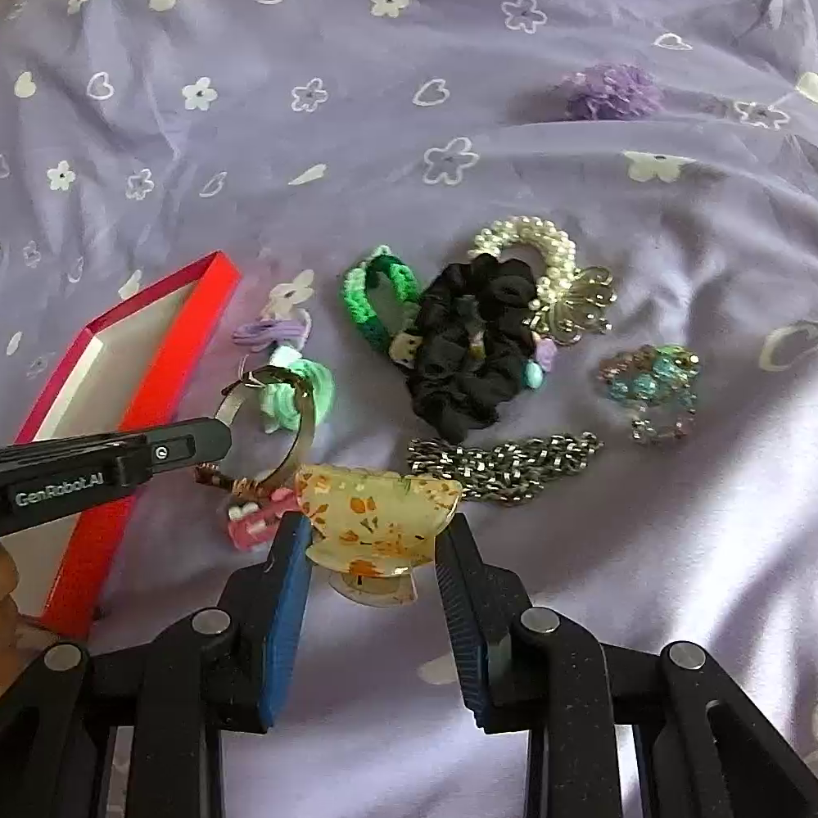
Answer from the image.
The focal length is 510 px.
1. Which way, left or right, should the black scrunchie be dragged across the image to reach the pink clip?
[a] right [b] left
[b]
2. I'm curious, is the black scrunchie narrower than 1 in?
[a] No [b] Yes
[a]
3. Picture-wise, does getting the black scrunchie to the pink clip require moving it down or up?
[a] up [b] down
[b]
